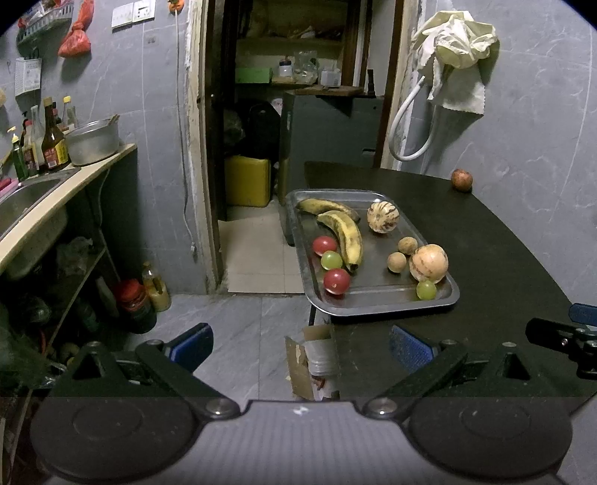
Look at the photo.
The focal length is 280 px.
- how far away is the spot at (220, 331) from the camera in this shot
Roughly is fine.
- ~1136 millimeters
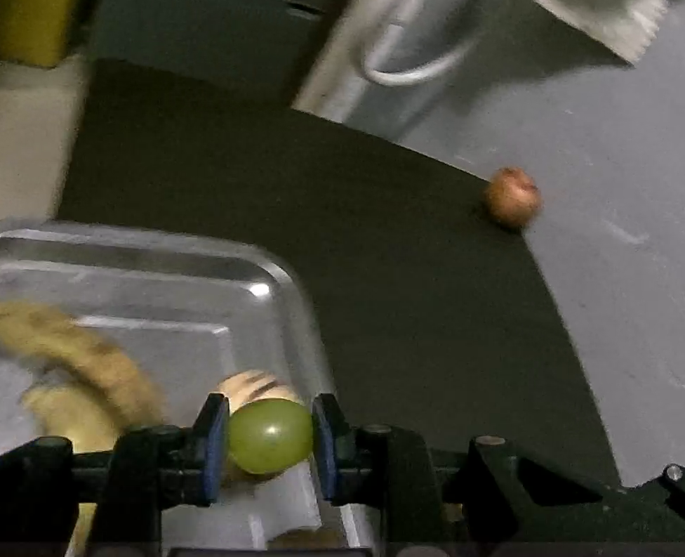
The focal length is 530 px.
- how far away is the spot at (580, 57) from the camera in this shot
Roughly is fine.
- ~529 millimeters
